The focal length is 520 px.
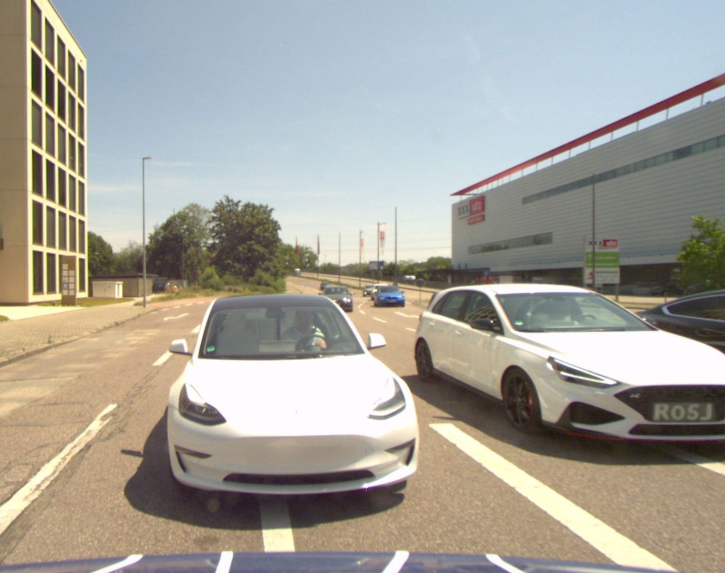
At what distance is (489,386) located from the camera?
6.16 m

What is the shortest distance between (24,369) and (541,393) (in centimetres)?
1018

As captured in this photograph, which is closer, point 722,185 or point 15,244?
point 15,244

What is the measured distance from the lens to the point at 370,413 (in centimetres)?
377

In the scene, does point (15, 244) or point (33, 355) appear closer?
point (33, 355)

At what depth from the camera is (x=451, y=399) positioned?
25.5 ft

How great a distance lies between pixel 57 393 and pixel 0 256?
29569 millimetres

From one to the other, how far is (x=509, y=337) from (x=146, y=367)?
23.5 ft

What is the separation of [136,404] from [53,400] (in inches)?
63.8

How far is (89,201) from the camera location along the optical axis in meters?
44.0

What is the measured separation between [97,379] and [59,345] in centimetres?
634

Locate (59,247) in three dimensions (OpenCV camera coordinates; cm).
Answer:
(-2366, -312, 3590)

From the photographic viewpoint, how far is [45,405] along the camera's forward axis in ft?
22.4

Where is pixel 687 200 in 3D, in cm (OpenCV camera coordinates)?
(4591, -1281, 9358)

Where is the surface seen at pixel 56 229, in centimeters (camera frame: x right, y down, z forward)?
(-2373, -445, 3556)

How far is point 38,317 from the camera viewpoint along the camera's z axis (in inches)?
879

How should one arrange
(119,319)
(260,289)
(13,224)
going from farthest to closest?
(260,289), (13,224), (119,319)

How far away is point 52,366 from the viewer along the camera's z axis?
1031 cm

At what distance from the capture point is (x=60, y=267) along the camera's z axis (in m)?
36.1

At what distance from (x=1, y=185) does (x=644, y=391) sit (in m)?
36.9

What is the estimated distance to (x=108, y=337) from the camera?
53.5ft

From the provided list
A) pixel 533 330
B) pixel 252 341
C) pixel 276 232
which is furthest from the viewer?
pixel 276 232

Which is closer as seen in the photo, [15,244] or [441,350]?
[441,350]
